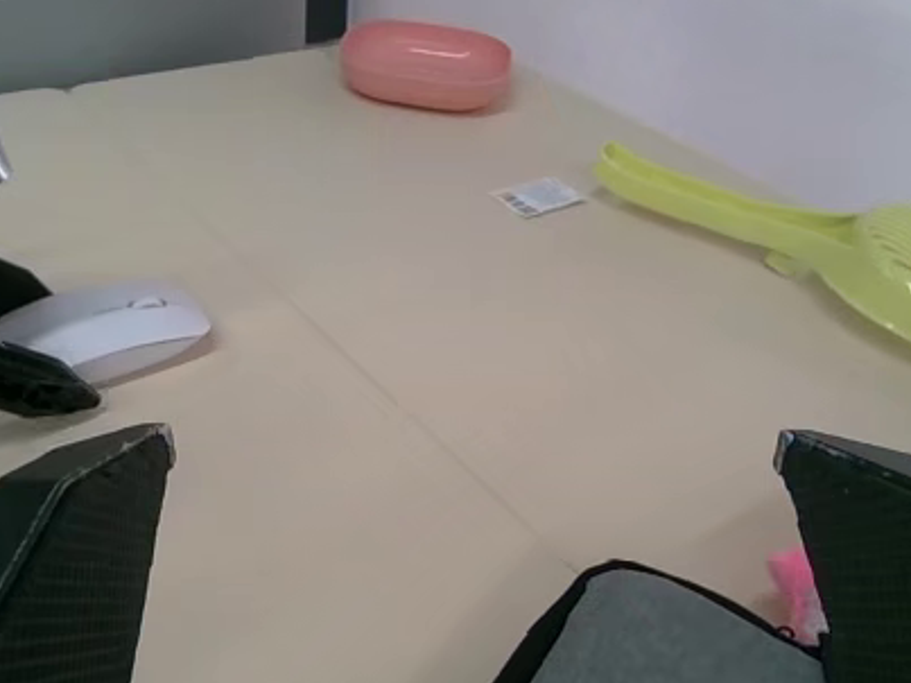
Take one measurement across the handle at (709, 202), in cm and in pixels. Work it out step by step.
True size ≈ 15.8 cm
Opposite edges: (598, 168), (849, 245)
Apparent size = √((849 - 598)² + (245 - 168)²) = 263 px
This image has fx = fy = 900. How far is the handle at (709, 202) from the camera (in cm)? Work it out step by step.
Depth = focal length · true size / apparent size = 900 · 15.8 / 263 = 54.1 cm
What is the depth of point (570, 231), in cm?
54.9
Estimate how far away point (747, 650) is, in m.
0.261
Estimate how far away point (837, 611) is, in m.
0.090
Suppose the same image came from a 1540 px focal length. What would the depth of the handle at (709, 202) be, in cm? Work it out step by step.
Depth = focal length · true size / apparent size = 1540 · 15.8 / 263 = 92.5 cm
